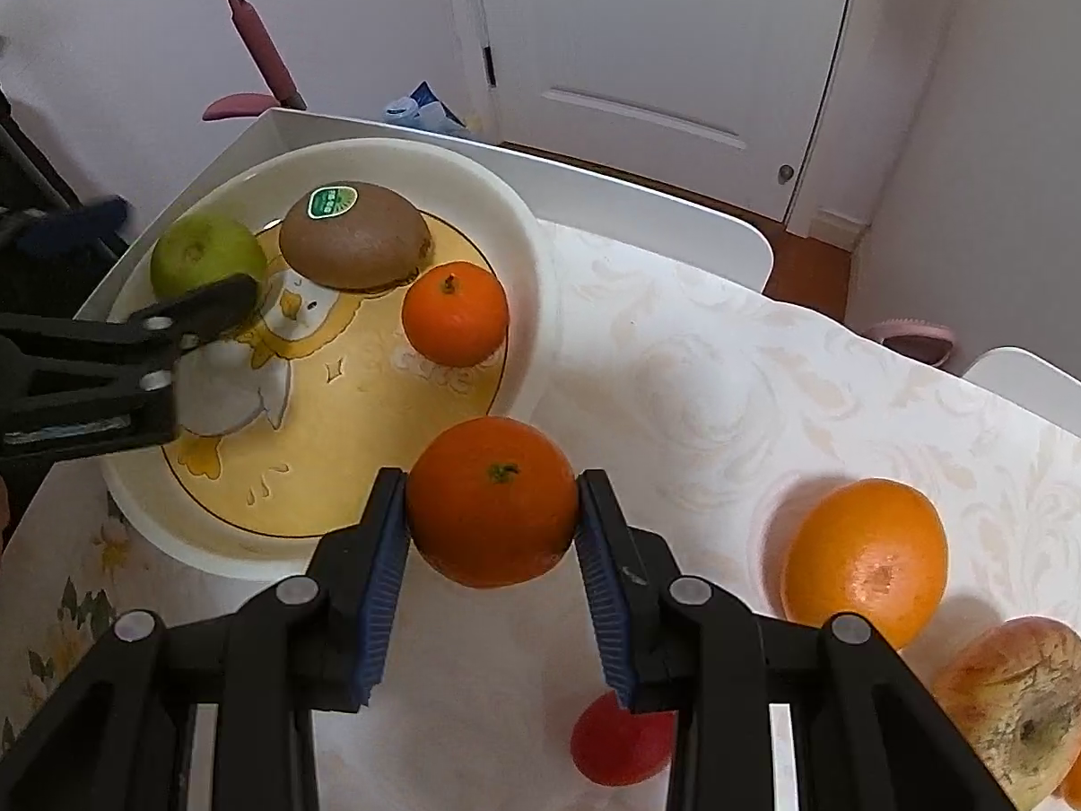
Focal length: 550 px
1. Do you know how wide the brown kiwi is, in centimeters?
4.4 centimeters.
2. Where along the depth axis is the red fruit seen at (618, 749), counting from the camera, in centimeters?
11.8 centimeters.
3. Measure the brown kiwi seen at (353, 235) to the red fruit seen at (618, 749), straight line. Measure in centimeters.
19.8 centimeters.
